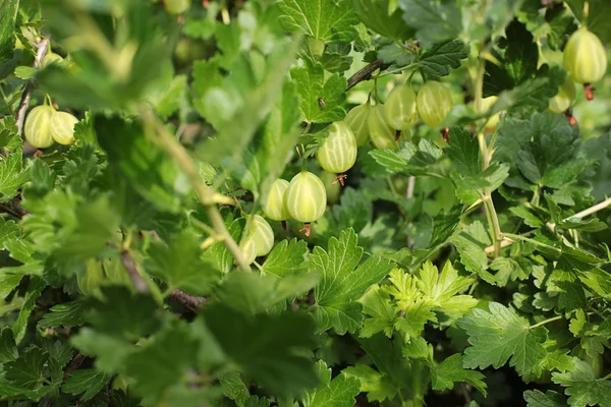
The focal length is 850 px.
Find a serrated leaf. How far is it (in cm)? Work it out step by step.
Pixel: (343, 282)
Opposite edges: (335, 331), (353, 230)
Size in the image = √((353 − 335)² + (331 − 230)²) = 103 px
Physical size ≈ 3.7 cm
Distance from the camera = focal length × physical size ÷ size in the image = 850 × 3.7 ÷ 103 = 30.5 cm
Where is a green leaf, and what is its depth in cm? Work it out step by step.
Pixel: (266, 346)
Opposite edges: (203, 311), (316, 376)
Size in the image = √((316 − 203)² + (376 − 311)²) = 130 px
Physical size ≈ 3.3 cm
Distance from the camera = focal length × physical size ÷ size in the image = 850 × 3.3 ÷ 130 = 21.6 cm
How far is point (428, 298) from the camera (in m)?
0.323
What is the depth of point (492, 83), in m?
0.332
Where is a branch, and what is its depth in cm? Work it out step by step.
Pixel: (197, 182)
Opposite edges: (148, 109), (250, 270)
Size in the image = √((250 − 148)² + (270 − 109)²) = 191 px
Physical size ≈ 5.0 cm
Distance from the camera = focal length × physical size ÷ size in the image = 850 × 5.0 ÷ 191 = 22.3 cm
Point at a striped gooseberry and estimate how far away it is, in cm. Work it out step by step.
Pixel: (585, 57)
Opposite edges: (580, 27), (589, 82)
Size in the image = √((589 − 580)² + (82 − 27)²) = 56 px
Physical size ≈ 2.0 cm
Distance from the camera = focal length × physical size ÷ size in the image = 850 × 2.0 ÷ 56 = 30.4 cm
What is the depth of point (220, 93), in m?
0.226
